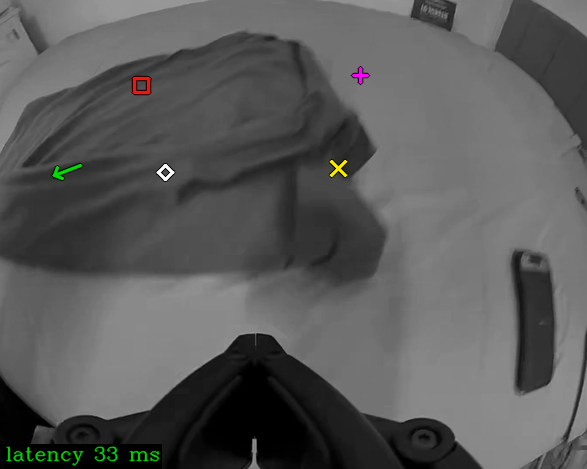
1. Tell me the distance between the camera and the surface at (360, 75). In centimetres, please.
~31 cm
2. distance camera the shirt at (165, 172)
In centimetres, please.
~21 cm
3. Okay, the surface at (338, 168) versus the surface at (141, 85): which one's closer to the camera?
the surface at (338, 168)
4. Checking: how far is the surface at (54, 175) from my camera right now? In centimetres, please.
~19 cm
